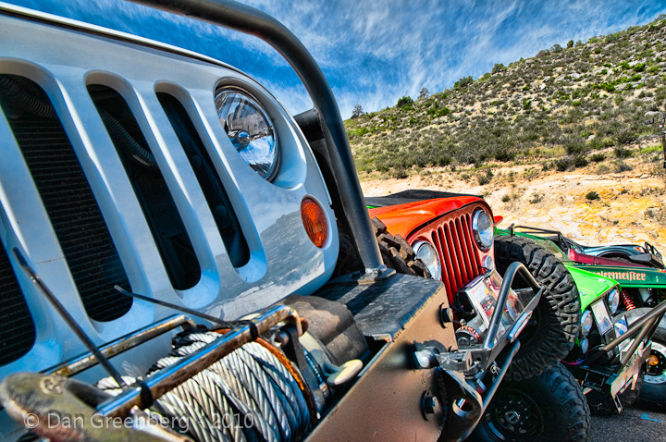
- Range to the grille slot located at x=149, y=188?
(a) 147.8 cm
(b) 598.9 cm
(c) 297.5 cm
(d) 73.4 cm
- d
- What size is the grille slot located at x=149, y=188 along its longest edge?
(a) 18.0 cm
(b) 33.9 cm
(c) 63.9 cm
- b
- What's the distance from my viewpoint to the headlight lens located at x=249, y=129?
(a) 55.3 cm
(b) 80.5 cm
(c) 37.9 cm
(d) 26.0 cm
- b
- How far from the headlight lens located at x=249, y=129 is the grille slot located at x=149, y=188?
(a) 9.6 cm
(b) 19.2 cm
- b
